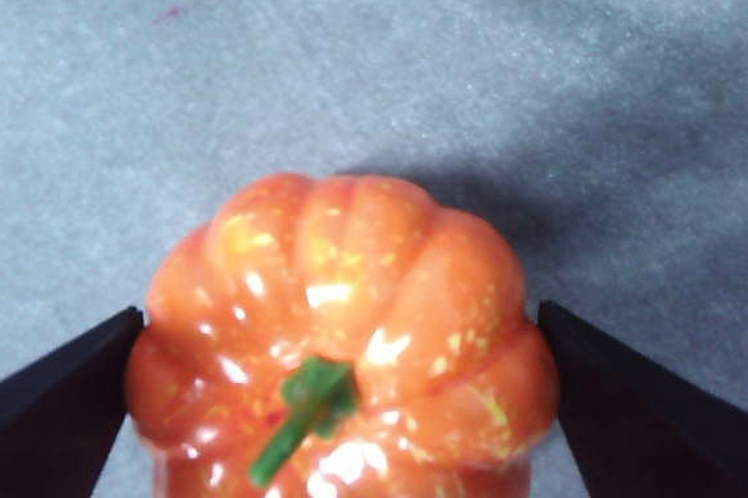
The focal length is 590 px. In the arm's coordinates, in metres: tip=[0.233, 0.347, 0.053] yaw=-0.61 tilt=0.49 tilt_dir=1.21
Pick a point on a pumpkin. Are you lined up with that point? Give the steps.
Pumpkin: pixel (336, 343)
Where the gripper would land: (344, 324)
Offset right in the image ≈ 0.002 m
Offset up in the image ≈ 0.001 m
Image right, in the arm's axes = (cos(yaw), sin(yaw)) = (cos(-0.61), sin(-0.61)) = (0.820, -0.573)
Image up, in the arm's axes = (-sin(yaw), cos(yaw)) = (0.573, 0.820)
Move = offset right · image right + offset up · image up = 0.002 · (0.820, -0.573) + 0.001 · (0.573, 0.820) = (0.002, 0.000) m
Goal = tip + move = (0.233, 0.347) + (0.002, 0.000) = (0.235, 0.347) m
Length of the move = √(0.002² + 0.000²) = 0.002 m
Lined up (within 0.02 m)? 0.002 < 0.02, so yes
